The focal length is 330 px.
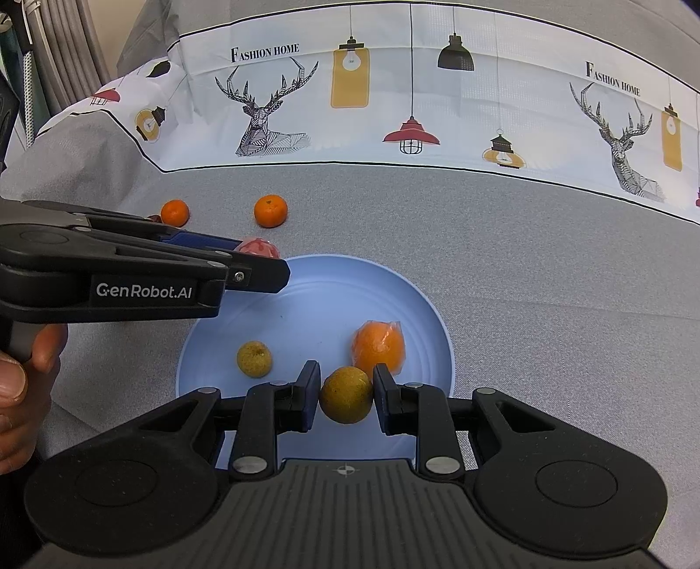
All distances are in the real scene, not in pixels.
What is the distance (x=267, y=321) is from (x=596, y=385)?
11.21 inches

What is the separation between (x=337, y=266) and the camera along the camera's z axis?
28.1cm

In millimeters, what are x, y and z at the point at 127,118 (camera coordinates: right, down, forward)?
(-363, -289, 392)

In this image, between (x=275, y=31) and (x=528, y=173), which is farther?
(x=275, y=31)

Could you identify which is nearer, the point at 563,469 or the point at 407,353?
the point at 563,469

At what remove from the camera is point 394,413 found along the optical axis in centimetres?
9.6

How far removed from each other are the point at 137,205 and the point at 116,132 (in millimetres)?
133

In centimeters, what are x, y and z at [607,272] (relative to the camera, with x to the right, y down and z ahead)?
(28.3, -2.3, 27.2)

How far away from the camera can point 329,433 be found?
20.9 centimetres

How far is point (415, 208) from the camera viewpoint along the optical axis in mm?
354

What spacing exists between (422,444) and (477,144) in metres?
0.471

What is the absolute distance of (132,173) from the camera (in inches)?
16.84

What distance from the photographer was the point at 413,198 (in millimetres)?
365

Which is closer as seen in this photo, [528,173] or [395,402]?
[395,402]

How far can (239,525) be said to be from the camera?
0.041 metres

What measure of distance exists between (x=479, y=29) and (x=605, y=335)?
47.6cm

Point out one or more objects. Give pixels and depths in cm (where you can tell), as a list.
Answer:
- round yellow-brown fruit [347, 401]: 12.3 cm
- red fruit [258, 247]
- small yellow fruit [254, 359]: 22.9 cm

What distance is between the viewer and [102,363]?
0.258 meters
